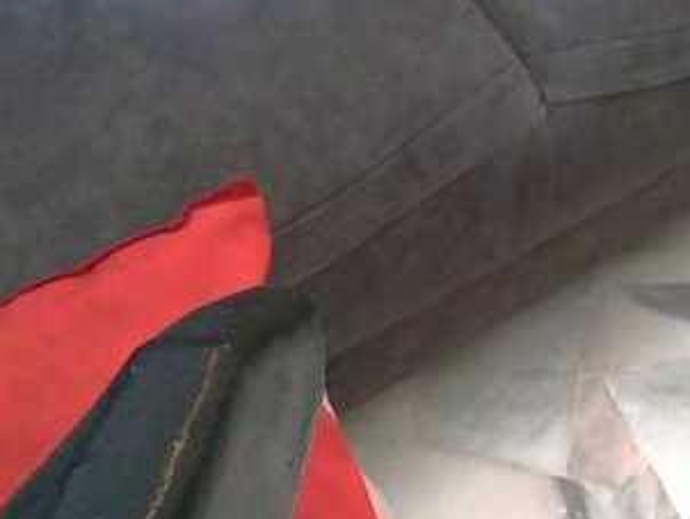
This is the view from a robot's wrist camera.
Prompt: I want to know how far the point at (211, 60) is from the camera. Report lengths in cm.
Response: 63.2 cm

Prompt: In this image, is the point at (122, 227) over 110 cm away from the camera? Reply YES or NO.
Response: NO

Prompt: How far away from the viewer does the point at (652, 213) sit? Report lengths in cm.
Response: 90.6 cm

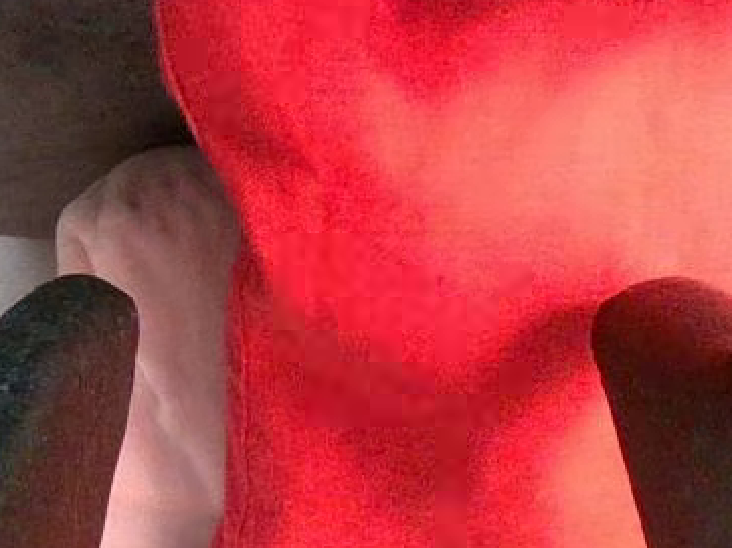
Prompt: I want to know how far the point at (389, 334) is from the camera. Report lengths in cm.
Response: 11.1 cm

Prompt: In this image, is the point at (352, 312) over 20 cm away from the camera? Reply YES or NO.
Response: NO

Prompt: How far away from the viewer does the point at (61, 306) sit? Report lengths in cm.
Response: 8.4 cm

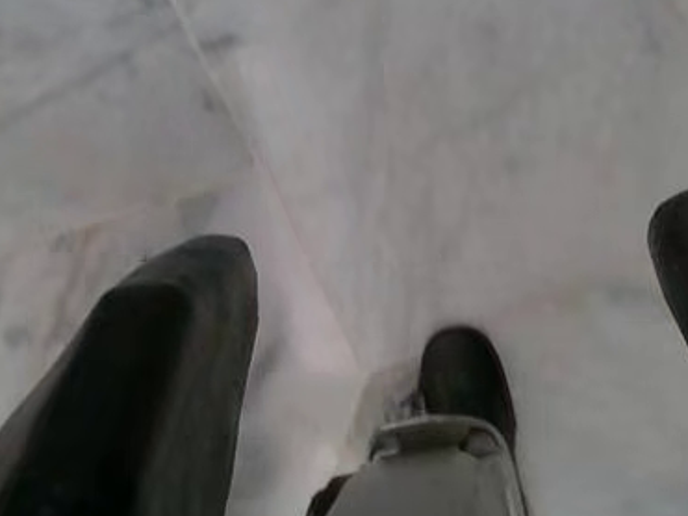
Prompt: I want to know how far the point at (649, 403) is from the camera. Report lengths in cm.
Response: 59.8 cm

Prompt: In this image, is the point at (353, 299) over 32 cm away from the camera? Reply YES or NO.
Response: YES

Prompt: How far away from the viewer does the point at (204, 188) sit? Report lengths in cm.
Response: 69.4 cm

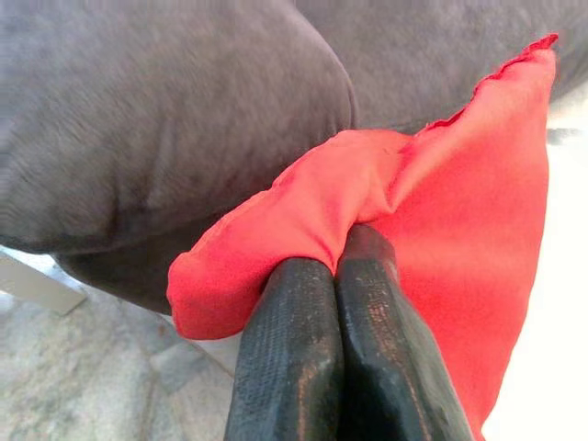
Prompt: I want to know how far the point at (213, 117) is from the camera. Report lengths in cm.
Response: 19.4 cm

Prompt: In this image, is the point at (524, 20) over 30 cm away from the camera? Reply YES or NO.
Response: YES

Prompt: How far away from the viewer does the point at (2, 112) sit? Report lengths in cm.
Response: 15.8 cm

